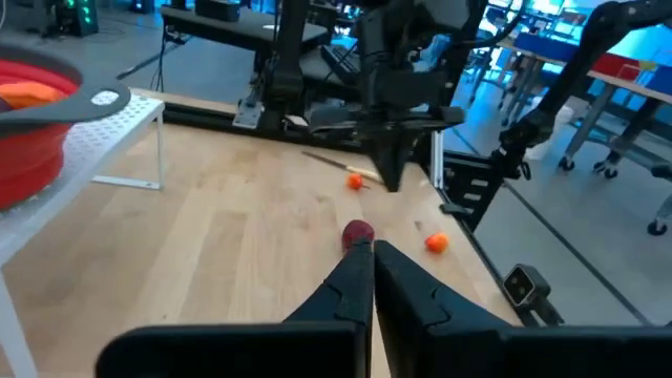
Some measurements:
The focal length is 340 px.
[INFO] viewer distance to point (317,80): 109 centimetres.
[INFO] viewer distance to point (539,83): 421 centimetres.
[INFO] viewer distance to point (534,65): 413 centimetres.
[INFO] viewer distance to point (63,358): 28 centimetres.
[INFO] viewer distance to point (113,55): 349 centimetres.
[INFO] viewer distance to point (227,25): 108 centimetres.
